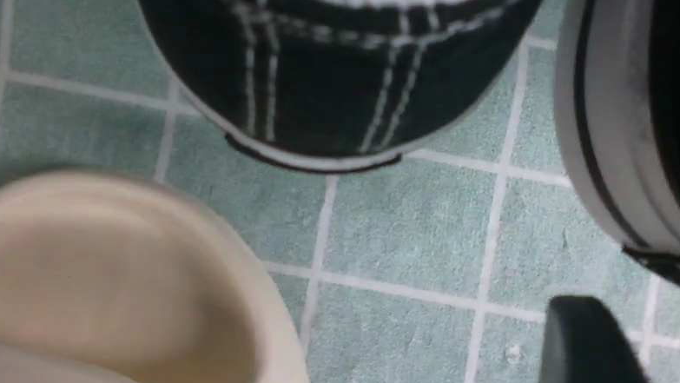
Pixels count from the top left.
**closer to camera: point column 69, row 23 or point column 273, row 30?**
point column 273, row 30

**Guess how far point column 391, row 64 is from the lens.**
approx. 0.081m

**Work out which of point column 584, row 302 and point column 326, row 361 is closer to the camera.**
point column 584, row 302

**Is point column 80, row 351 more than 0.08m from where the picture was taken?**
yep

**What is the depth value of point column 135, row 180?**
approx. 0.200m

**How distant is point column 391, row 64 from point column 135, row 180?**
approx. 0.133m

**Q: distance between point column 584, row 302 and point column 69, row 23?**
approx. 0.169m

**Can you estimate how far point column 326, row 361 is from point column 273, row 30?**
approx. 0.158m

